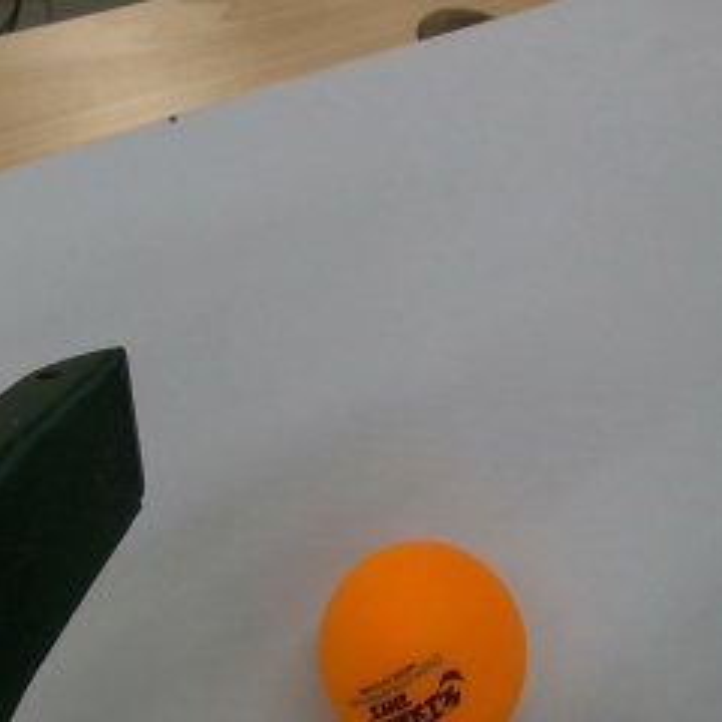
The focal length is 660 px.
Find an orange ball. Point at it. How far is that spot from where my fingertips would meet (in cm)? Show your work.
Where the fingertips would meet: at (446, 404), depth ≈ 11.4 cm
Orange ball: at (422, 633), depth ≈ 11.1 cm
Forward = object depth − fingertip depth = 11.1 − 11.4 = -0.3 cm
Right of the fingertips ≈ -0.4 cm
Down from the fingertips ≈ 3.9 cm
Total distance = √(forward² + right² + down²) = √((-0.3)² + (-0.4)² + 3.9²) = 3.9 cm
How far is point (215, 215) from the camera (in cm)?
20.6
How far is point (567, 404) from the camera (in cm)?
18.4
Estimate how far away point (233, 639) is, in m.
0.143
